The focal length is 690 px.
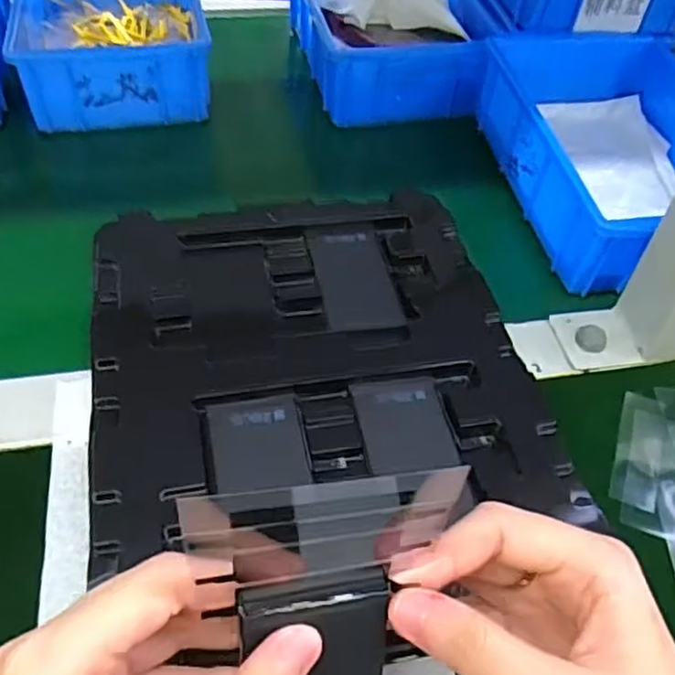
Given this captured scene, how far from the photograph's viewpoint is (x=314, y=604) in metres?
0.20

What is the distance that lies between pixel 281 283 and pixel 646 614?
26.4cm

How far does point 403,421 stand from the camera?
13.36 inches

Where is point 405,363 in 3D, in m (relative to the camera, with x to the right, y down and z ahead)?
(0.036, 0.014, 0.363)

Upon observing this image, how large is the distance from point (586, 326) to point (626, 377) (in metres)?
0.04

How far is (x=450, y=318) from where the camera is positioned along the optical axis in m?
0.38

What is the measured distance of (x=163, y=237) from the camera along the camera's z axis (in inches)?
16.24

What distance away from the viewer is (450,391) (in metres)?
0.35

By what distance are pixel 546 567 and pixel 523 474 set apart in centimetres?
11.2

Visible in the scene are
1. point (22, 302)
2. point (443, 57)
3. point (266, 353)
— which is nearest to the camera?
point (266, 353)

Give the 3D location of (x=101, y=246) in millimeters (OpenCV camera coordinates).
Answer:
(-144, -55, 418)

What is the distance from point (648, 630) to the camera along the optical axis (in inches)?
7.86

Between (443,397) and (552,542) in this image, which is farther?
(443,397)

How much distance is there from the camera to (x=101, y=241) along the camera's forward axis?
1.379 feet

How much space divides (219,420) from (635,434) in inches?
8.27

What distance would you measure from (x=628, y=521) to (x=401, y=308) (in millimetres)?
158

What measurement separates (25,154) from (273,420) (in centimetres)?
33.1

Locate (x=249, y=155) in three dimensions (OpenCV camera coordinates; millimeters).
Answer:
(-71, -147, 552)

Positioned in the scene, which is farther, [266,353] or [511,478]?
[266,353]

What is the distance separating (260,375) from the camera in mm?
354

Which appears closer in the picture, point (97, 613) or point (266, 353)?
point (97, 613)

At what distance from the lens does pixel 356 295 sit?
0.40m

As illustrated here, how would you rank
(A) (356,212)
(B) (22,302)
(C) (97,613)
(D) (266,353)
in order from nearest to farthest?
1. (C) (97,613)
2. (D) (266,353)
3. (A) (356,212)
4. (B) (22,302)
